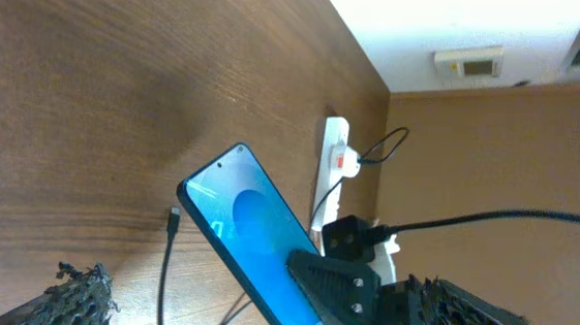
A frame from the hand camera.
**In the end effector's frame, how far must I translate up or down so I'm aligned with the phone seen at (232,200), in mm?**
35 millimeters down.

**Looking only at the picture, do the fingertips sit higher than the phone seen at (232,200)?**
No.

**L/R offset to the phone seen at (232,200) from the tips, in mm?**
25 millimeters left.

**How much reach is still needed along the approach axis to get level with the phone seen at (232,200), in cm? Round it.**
11 centimeters.

